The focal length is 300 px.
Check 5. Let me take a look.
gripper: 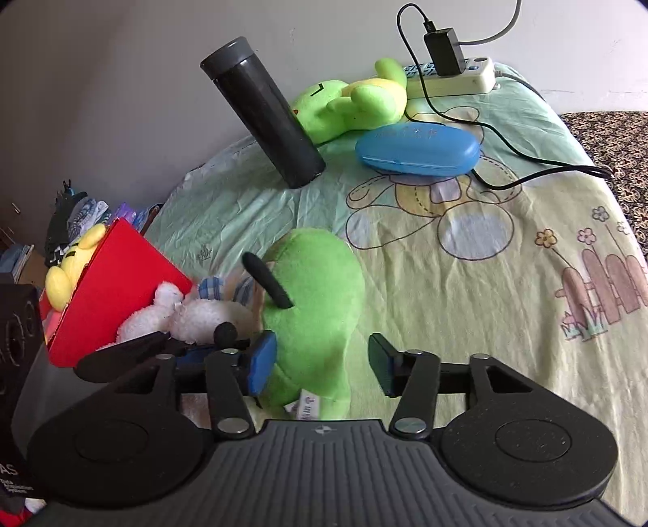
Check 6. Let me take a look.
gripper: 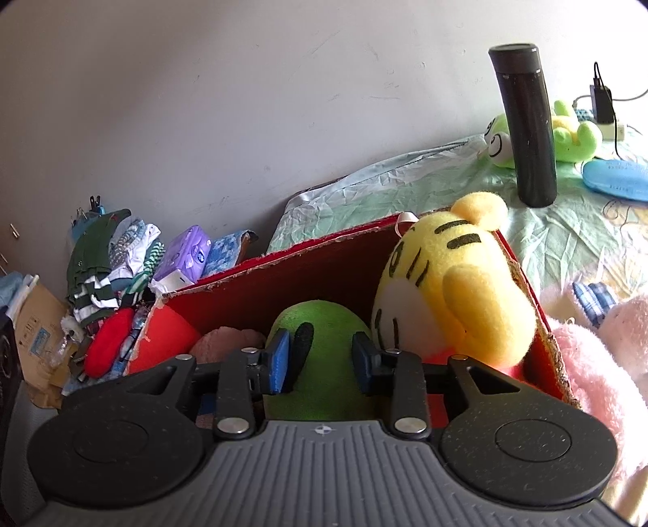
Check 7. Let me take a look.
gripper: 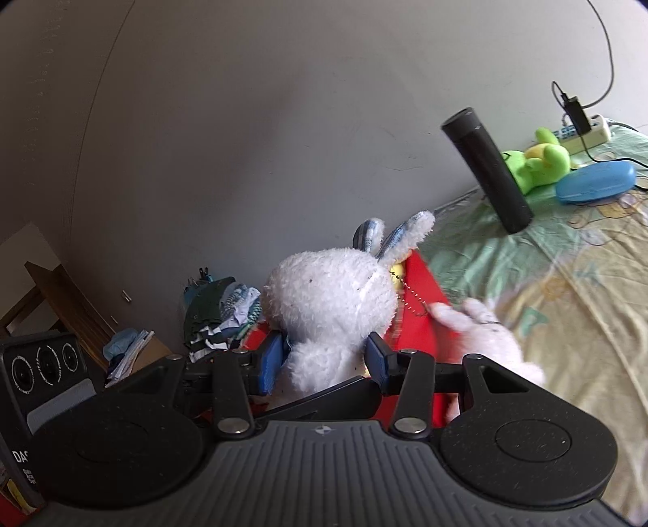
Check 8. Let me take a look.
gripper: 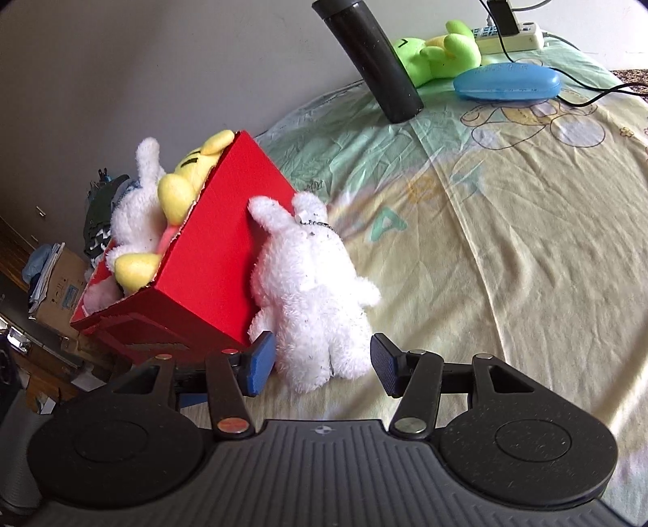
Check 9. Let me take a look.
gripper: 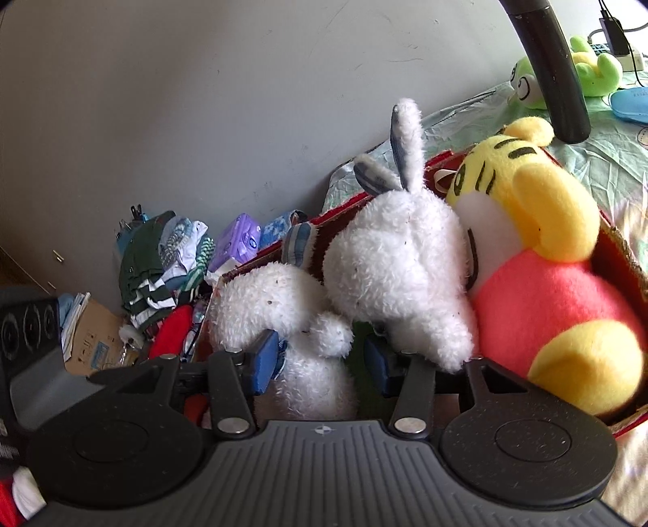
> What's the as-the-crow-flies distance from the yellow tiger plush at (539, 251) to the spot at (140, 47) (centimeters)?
79.6
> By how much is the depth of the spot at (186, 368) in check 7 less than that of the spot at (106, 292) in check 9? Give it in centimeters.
122.5
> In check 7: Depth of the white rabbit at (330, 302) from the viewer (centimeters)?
13.4
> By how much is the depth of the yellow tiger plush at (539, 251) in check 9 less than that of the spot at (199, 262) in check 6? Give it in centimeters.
48.9
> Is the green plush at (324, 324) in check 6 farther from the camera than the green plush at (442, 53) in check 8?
no
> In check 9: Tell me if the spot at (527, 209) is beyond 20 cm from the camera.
no
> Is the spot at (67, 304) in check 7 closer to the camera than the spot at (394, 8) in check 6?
no
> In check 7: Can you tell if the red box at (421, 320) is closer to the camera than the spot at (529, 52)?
yes
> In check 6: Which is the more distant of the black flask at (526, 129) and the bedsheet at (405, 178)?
bedsheet
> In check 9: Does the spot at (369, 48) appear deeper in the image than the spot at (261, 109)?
no
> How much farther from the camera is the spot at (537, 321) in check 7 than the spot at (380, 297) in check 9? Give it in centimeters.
16.4
